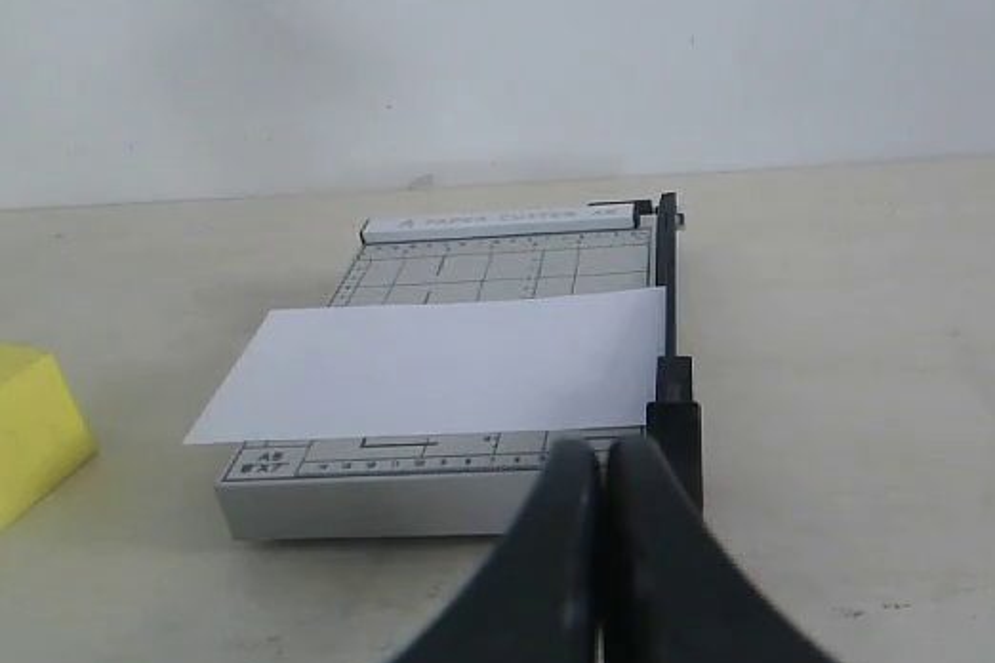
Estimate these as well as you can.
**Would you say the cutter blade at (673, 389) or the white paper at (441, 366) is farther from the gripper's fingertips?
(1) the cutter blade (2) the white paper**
(2)

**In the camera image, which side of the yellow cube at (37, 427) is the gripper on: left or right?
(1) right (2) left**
(1)

